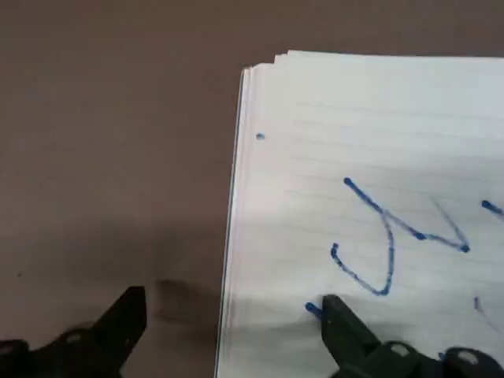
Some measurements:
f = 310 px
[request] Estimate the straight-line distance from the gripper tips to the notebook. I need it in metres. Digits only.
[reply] 0.083
